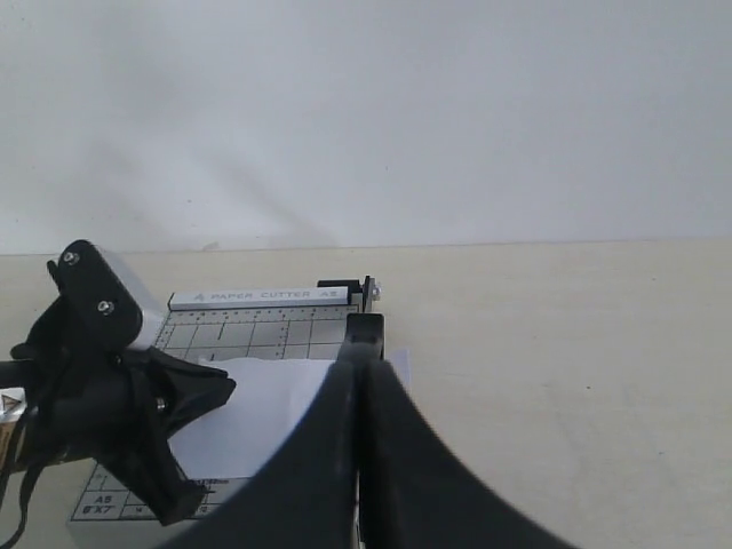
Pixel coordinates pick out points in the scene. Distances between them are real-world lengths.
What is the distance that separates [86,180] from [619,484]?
1.918 ft

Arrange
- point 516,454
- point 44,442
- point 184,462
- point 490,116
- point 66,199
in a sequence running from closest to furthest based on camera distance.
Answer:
point 44,442
point 184,462
point 516,454
point 490,116
point 66,199

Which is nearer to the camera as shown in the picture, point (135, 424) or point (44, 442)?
point (44, 442)

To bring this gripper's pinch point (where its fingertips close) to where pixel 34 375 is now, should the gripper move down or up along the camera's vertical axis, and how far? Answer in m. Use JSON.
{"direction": "down", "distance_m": 0.033}

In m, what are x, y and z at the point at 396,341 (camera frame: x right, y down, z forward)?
(0.033, 0.090, 0.515)

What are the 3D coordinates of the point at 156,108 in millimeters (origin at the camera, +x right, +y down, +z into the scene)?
(-207, -137, 578)

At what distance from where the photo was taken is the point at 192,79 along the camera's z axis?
55.9 cm

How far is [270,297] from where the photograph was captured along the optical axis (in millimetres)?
509

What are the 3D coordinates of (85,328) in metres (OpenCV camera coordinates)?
(-0.142, 0.044, 0.294)

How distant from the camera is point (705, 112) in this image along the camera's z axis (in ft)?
1.793

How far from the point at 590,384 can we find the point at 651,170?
0.825 feet

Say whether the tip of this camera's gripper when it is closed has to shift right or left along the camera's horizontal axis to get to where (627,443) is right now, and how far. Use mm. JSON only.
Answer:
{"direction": "right", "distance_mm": 193}

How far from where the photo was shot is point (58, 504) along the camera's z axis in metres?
0.396

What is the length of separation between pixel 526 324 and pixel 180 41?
0.420m

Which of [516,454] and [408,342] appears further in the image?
[408,342]

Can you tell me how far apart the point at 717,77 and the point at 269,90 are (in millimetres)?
421

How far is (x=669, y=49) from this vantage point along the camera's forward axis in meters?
0.516

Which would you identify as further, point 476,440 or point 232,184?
point 232,184

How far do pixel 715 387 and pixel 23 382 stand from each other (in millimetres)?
481

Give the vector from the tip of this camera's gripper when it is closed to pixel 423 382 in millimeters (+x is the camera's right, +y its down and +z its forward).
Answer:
(53, 82, 351)

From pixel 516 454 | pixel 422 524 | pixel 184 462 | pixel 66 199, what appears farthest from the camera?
pixel 66 199

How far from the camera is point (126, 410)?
1.022ft

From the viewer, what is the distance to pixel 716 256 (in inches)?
23.46

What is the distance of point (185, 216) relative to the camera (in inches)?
25.57

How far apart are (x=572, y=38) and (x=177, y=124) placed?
0.391 metres

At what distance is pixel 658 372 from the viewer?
18.41 inches

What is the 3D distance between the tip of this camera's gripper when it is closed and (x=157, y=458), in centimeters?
23.0
